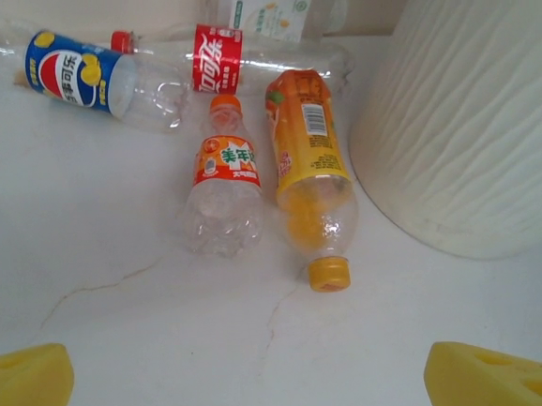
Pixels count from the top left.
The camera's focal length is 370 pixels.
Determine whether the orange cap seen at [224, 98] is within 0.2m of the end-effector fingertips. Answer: No
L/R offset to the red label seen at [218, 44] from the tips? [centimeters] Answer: Left: 2.7cm
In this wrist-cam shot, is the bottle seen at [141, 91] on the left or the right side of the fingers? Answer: Left
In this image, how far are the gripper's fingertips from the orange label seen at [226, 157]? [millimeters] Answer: About 211mm
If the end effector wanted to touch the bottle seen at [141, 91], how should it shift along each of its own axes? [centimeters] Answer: Left: 9.3cm, up: 3.8cm and forward: 27.2cm
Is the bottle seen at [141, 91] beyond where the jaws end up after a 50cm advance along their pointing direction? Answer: No
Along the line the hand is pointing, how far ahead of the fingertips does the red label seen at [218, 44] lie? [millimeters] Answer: About 318mm
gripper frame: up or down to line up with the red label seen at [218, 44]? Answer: Up
